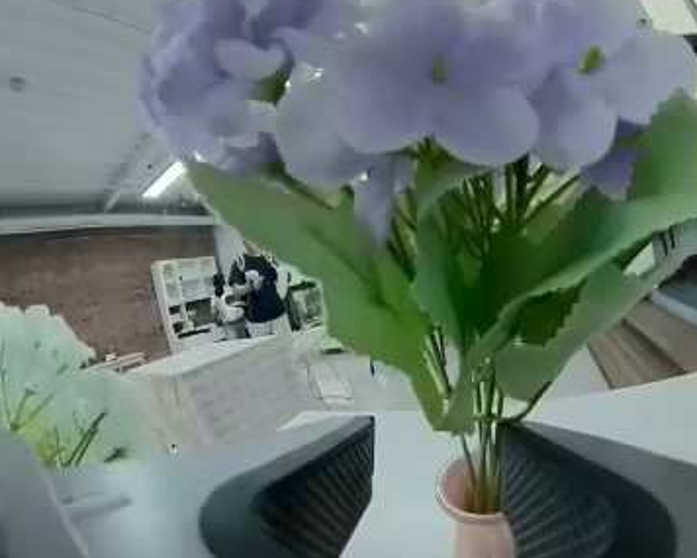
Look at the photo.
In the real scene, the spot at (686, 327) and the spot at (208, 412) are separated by 2.76m, point to point.
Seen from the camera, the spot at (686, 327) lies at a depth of 1.05m.
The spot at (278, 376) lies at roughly 1.67m from the camera.
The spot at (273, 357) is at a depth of 1.65m.
